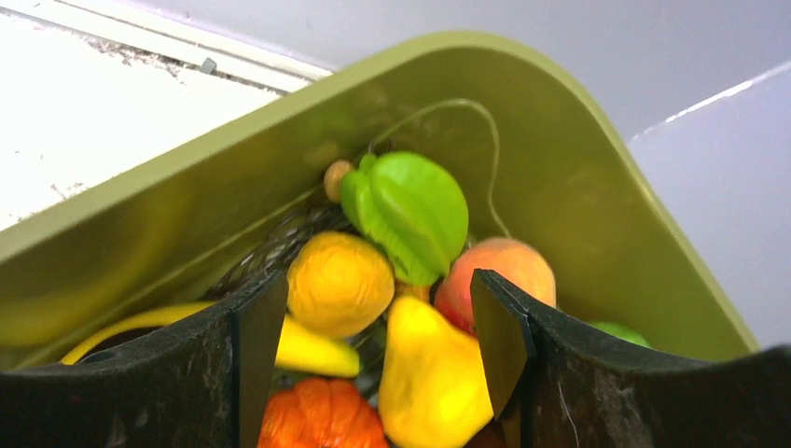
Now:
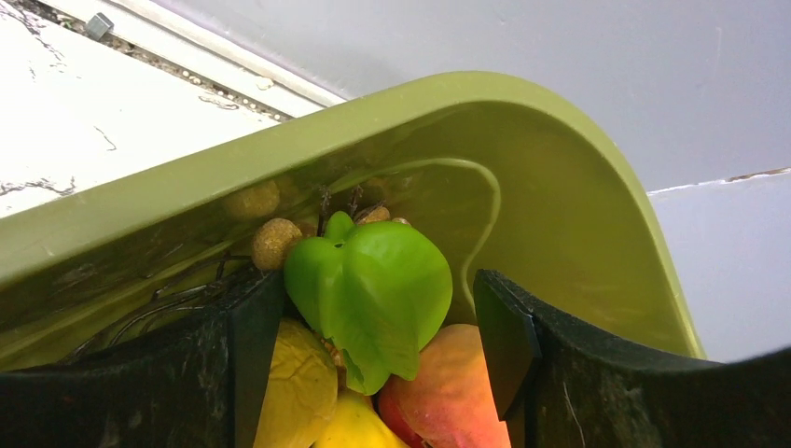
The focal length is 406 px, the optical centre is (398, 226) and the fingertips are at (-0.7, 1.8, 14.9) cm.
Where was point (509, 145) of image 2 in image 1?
[492, 84]
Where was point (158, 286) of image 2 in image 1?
[267, 229]
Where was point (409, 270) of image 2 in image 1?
[420, 183]
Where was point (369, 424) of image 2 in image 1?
[426, 315]
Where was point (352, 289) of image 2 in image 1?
[378, 201]
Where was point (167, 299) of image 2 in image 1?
[275, 240]
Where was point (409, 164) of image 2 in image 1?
[421, 111]
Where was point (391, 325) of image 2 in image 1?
[416, 227]
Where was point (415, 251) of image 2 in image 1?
[421, 169]
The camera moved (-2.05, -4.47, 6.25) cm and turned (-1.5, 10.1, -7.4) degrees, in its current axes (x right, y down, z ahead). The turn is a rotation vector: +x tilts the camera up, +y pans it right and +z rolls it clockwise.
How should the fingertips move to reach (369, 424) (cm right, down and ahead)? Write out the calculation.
Match in image 1: (426, 315)
Lens distortion: small
With the camera's turn undone = (426, 315) rotated by (1.5, -10.1, 7.4) degrees = (343, 303)
Parallax in y = 303 - 424 = -121 px
Pixels from centre = 303 - 226 = 77 px
Depth = (focal length · move down - pixels from centre · move ahead) / parallax = (406 · (-4.47) - 77 · 6.25) / (-121) = (-1814.82 - 481.25) / (-121) = -2296.07 / (-121) = 19.0 cm
Right of the camera = (x - centre x) · depth / focal length = (369 - 398) · 19.0 / 406 = -1.4 cm
Down from the camera = (y - centre y) · depth / focal length = (424 - 226) · 19.0 / 406 = 9.3 cm
Offset = (right, down, depth) - fingertips = (-1.4, 9.3, 19.0) - (-0.7, 1.8, 14.9) = (-0.7, 7.5, 4.1) cm
Would the fingertips close on that exact spot? no
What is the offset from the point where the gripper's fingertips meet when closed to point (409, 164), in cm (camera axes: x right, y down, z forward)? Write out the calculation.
Match in image 1: (421, 111)
Lens distortion: small
With the camera's turn undone = (421, 111) rotated by (1.5, -10.1, 7.4) degrees = (365, 98)
Parallax in y = 98 - 164 = -66 px
Pixels from centre = 98 - 226 = -128 px
Depth = (focal length · move down - pixels from centre · move ahead) / parallax = (406 · (-4.47) - (-128) · 6.25) / (-66) = (-1814.82 - (-800)) / (-66) = -1014.82 / (-66) = 15.4 cm
Right of the camera = (x - centre x) · depth / focal length = (409 - 398) · 15.4 / 406 = 0.4 cm
Down from the camera = (y - centre y) · depth / focal length = (164 - 226) · 15.4 / 406 = -2.4 cm
Offset = (right, down, depth) - fingertips = (0.4, -2.4, 15.4) - (-0.7, 1.8, 14.9) = (1.1, -4.2, 0.5) cm
Would the fingertips close on that exact spot? no
